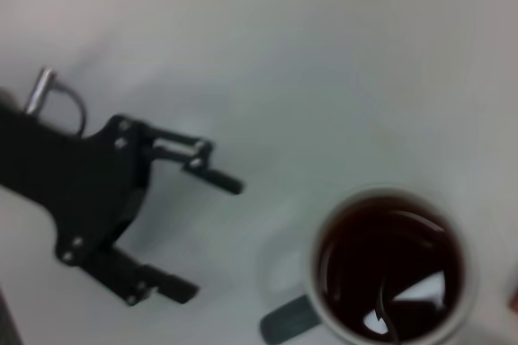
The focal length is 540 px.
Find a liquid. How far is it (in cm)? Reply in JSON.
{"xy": [388, 239], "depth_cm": 28.8}
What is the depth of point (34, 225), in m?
0.39
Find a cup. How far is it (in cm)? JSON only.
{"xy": [299, 316], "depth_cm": 32.7}
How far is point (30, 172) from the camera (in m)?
0.31
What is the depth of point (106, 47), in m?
0.41
